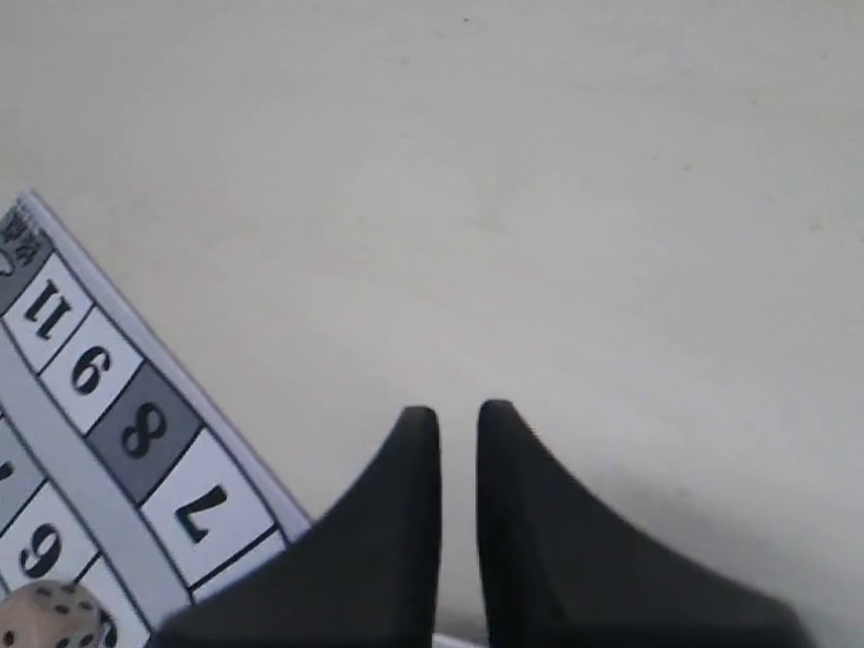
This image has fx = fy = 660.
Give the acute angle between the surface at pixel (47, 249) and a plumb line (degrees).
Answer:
89°
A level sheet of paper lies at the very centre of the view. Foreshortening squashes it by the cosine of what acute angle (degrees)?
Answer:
26°
